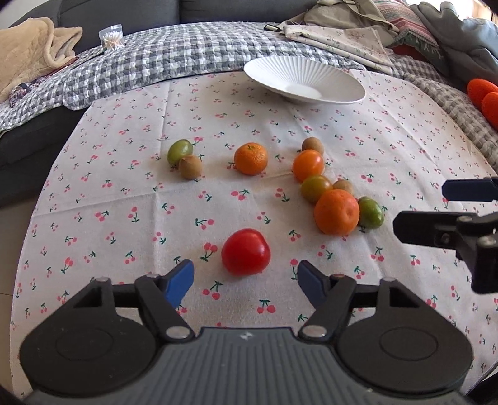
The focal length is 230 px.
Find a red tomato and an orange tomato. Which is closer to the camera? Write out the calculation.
Red tomato: at (246, 255), depth ~ 17.2 cm
Orange tomato: at (308, 163), depth ~ 23.1 cm
Depths: 17.2 < 23.1
Answer: red tomato
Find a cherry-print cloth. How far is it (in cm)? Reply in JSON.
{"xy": [113, 212], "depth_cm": 22.1}
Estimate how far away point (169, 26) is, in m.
0.638
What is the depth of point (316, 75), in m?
0.393
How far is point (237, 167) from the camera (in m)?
0.247
